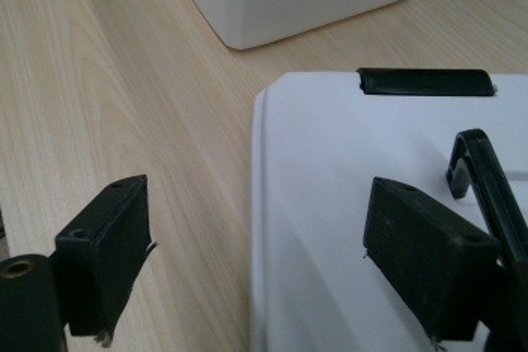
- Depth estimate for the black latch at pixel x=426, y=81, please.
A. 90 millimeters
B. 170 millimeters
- B. 170 millimeters
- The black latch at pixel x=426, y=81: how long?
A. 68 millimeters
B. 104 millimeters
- A. 68 millimeters
